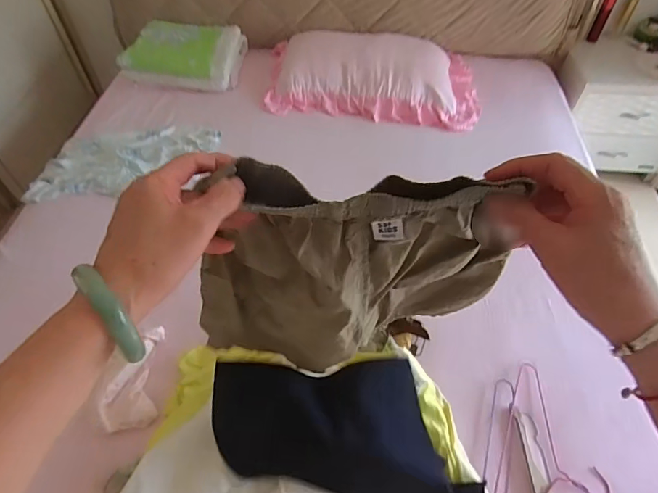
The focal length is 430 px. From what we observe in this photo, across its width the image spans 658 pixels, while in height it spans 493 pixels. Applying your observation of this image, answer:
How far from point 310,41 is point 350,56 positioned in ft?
0.791

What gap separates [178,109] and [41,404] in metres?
1.550

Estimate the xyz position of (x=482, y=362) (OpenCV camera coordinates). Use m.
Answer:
(0.349, 0.264, 0.983)

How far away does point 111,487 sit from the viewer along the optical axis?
0.816m

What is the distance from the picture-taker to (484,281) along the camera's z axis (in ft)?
2.057

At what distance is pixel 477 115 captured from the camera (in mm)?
1546

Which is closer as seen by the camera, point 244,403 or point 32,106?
point 244,403

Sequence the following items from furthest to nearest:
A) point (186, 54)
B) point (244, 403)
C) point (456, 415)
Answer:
1. point (186, 54)
2. point (456, 415)
3. point (244, 403)

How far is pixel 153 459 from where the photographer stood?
0.824 metres

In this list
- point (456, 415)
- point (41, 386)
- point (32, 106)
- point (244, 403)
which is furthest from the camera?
point (32, 106)

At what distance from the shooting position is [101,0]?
1.978 m

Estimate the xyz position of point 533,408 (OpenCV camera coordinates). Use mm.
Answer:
(443, 351, 938)

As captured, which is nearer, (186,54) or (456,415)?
(456,415)

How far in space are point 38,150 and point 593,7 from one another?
2.417m

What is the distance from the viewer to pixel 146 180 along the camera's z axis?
0.286m

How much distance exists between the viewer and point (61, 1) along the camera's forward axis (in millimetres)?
1947

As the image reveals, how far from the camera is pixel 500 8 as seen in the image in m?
1.636

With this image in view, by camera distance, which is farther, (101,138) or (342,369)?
(101,138)

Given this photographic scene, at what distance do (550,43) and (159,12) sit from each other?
63.29 inches

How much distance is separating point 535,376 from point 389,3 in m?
1.452

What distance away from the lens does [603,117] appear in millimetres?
1696

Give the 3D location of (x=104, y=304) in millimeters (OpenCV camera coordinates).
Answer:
(-125, 32, 241)

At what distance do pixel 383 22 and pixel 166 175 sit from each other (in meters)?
1.709
